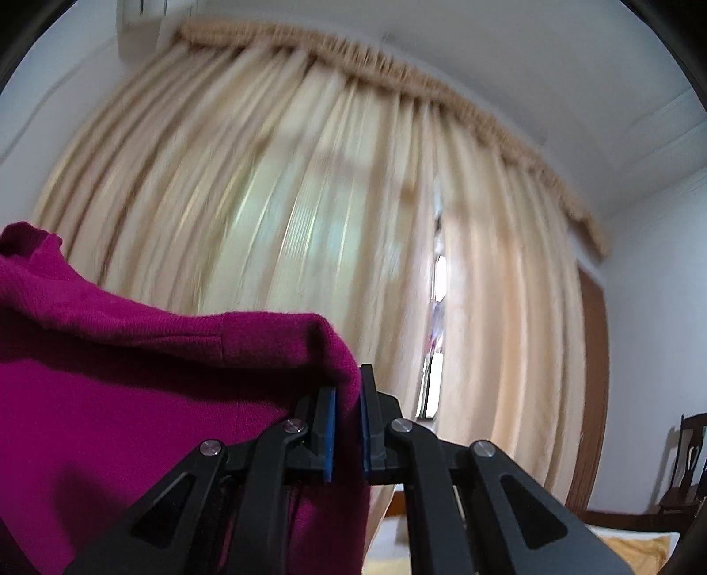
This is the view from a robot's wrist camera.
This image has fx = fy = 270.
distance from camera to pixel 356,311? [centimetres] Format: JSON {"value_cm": 61}
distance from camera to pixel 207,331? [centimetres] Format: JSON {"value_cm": 10}
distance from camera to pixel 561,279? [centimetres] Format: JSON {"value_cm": 90}
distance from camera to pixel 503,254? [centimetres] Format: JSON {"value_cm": 82}
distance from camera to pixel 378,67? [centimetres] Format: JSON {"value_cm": 82}
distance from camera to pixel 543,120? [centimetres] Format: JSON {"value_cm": 101}
